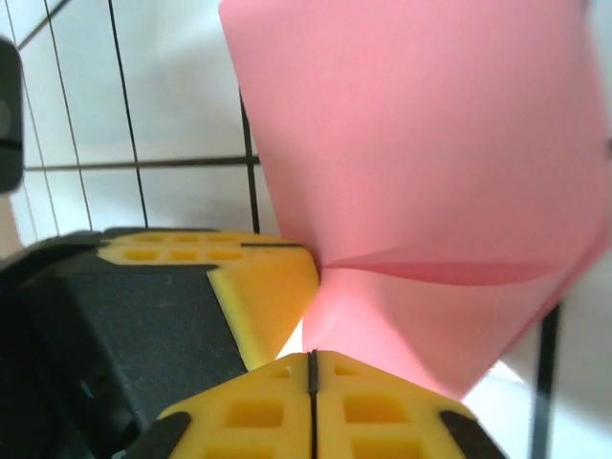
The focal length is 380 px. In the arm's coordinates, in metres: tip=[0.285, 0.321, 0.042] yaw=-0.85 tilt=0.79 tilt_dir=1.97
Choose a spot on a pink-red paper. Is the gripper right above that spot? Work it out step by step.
Pink-red paper: at (430, 133)
Going straight down, the gripper lands at: (385, 327)
Gap right in the image ≈ 0.011 m
Gap up in the image ≈ 0.057 m
Image right, in the arm's axes = (cos(yaw), sin(yaw)) = (cos(-0.85), sin(-0.85)) = (0.660, -0.751)
Image up, in the arm's axes = (-sin(yaw), cos(yaw)) = (0.751, 0.660)
Move = gap right × image right + gap up × image up = 0.011 × (0.660, -0.751) + 0.057 × (0.751, 0.660) = (0.050, 0.029) m
New position = tip + move = (0.285, 0.321) + (0.050, 0.029) = (0.335, 0.350) m
Length of the move = √(0.050² + 0.029²) = 0.058 m
Lined up (within 0.02 m)? 0.058 ≥ 0.02, so no
